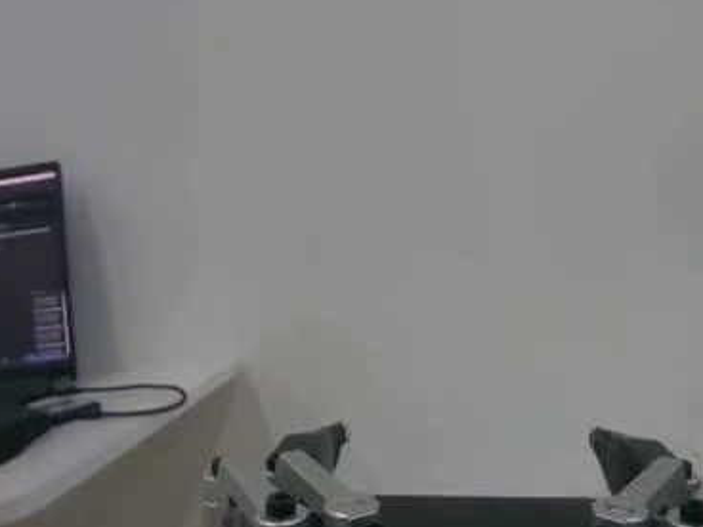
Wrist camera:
Where along the depth axis is the surface at (x=262, y=37), counting from the camera? Answer in inches. Tell me briefly. 28.9 in.
Where along the depth axis is the surface at (x=302, y=159), counting from the camera? Answer in inches. Tell me briefly. 28.9 in.
Where along the depth axis is the surface at (x=465, y=468), counting from the camera? Answer in inches. Tell me briefly. 28.2 in.
Where along the depth axis is the surface at (x=476, y=12), counting from the camera? Answer in inches. Tell me briefly. 26.2 in.
Where along the depth axis is the surface at (x=577, y=428), counting from the camera? Answer in inches. Tell me briefly. 26.6 in.
Where along the depth axis is the surface at (x=484, y=27), counting from the camera? Answer in inches. Tell me briefly. 26.2 in.
